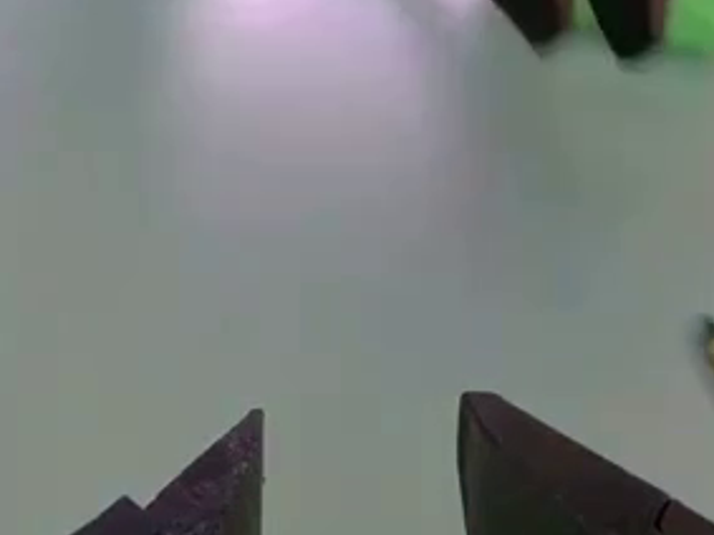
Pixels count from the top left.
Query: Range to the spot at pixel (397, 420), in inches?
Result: 8.9
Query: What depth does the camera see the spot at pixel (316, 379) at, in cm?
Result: 22.8
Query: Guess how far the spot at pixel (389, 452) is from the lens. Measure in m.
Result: 0.218
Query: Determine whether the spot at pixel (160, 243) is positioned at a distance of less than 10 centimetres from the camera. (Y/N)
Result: N
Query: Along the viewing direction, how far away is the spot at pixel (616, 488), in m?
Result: 0.078
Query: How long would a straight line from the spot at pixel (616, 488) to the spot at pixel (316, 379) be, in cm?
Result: 15.5
